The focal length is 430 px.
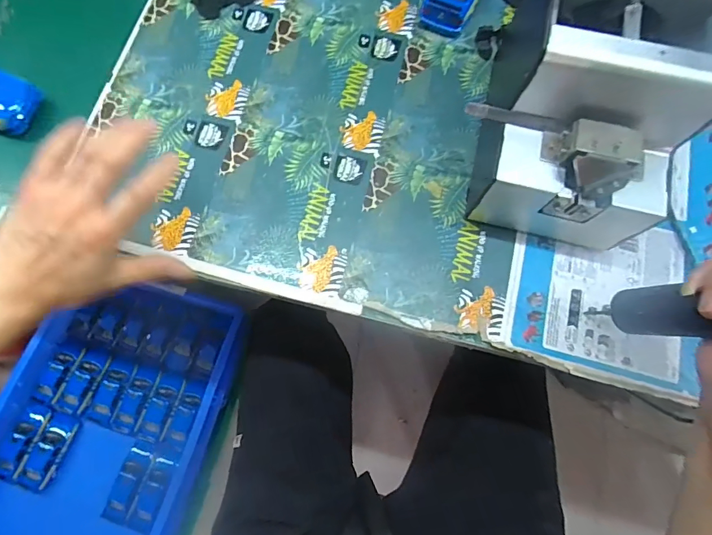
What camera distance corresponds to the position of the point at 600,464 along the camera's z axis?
1.064 m

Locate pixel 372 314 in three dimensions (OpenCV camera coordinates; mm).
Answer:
(13, 40, 374)

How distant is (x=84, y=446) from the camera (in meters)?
0.793

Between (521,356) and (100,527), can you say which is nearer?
(521,356)

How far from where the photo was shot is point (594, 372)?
1.198 feet

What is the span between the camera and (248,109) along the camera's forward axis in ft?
1.388

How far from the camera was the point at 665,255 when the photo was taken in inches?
15.84

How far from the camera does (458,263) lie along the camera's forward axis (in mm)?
391

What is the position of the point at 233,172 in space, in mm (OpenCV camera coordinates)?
(-119, -91, 405)

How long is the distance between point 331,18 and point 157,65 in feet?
0.627

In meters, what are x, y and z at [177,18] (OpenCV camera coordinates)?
(-0.195, -0.269, 0.449)

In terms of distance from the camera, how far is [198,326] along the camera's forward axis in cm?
84.6

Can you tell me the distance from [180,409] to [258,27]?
26.31 inches

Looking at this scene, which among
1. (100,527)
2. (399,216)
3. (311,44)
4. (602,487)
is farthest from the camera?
(602,487)

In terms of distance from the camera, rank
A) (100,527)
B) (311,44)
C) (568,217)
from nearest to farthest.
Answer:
(568,217) → (311,44) → (100,527)

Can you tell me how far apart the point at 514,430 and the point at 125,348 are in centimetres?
72.4

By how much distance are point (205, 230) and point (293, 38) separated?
0.753 ft

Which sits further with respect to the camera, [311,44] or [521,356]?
[311,44]

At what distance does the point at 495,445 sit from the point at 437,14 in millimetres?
468

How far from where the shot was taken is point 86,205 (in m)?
0.305

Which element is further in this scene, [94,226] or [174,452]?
[174,452]

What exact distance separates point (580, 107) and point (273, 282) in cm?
27.8

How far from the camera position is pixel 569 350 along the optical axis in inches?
14.78
